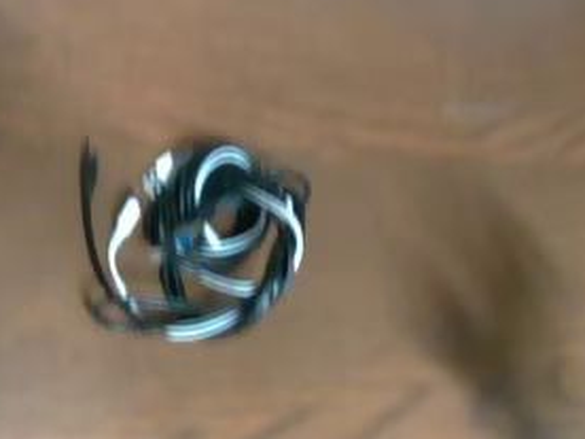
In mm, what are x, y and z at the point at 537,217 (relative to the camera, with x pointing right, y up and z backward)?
(220, 0, -646)

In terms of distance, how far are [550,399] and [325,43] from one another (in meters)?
0.35

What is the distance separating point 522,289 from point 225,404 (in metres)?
0.31

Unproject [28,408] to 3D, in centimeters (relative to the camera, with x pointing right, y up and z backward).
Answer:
(-14.4, -10.3, -35.8)

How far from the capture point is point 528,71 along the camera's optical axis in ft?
2.28

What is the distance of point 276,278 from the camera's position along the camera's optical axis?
1.367ft

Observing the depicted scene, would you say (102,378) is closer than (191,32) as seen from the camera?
Yes

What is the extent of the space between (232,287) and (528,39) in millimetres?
431

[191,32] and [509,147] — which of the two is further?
[509,147]

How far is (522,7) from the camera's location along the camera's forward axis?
71.6 centimetres

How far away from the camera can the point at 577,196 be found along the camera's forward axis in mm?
688

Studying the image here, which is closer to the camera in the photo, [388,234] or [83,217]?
[83,217]

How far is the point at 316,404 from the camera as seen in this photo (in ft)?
1.52

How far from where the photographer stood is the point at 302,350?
1.532 feet

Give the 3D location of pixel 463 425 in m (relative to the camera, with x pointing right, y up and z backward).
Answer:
(0.131, -0.159, -0.532)

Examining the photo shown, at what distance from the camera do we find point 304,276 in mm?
484

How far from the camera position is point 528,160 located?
65.9cm

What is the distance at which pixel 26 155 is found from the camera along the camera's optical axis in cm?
39.4

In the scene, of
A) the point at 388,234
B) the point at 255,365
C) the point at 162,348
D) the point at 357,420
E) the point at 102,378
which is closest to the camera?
the point at 102,378

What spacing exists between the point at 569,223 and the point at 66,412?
49.9 cm

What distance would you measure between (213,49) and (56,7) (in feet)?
0.36

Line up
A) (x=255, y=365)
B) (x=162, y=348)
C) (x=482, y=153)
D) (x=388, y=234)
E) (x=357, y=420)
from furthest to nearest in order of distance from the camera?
(x=482, y=153) > (x=388, y=234) > (x=357, y=420) > (x=255, y=365) > (x=162, y=348)

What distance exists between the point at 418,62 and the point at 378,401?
0.29 meters
